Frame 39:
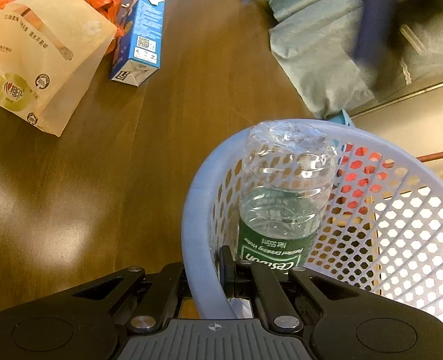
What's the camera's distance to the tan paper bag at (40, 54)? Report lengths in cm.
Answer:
about 13.6 cm
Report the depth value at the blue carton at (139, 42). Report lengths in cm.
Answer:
about 23.4 cm
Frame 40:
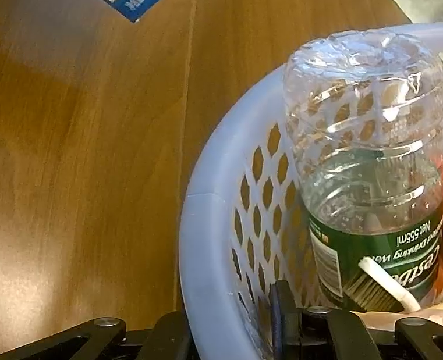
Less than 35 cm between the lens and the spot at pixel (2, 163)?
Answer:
yes
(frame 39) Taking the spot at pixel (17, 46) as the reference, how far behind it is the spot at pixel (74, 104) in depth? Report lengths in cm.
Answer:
about 5.6 cm
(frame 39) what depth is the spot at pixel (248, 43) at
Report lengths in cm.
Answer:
about 61.9 cm
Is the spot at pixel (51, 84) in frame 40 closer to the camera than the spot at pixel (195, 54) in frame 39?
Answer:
yes
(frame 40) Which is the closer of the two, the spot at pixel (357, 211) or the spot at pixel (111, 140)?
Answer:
the spot at pixel (357, 211)
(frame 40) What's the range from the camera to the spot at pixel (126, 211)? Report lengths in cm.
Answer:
about 28.6 cm
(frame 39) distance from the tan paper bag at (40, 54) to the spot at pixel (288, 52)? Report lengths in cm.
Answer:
about 76.5 cm
